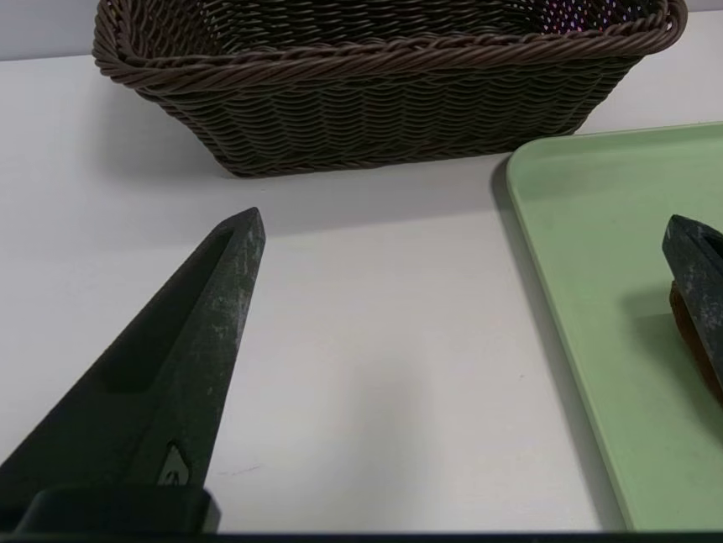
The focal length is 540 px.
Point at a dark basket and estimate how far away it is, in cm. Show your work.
Pixel: (337, 52)
Edge pixels: (95, 56), (641, 56)
Size in pixels = 641 - 95 = 546 px
Real size ~ 26.6 cm
Depth = focal length * real size / size in pixels = 540 * 26.6 / 546 = 26.3 cm
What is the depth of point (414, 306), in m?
0.282
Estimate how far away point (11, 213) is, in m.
0.321
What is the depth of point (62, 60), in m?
0.424
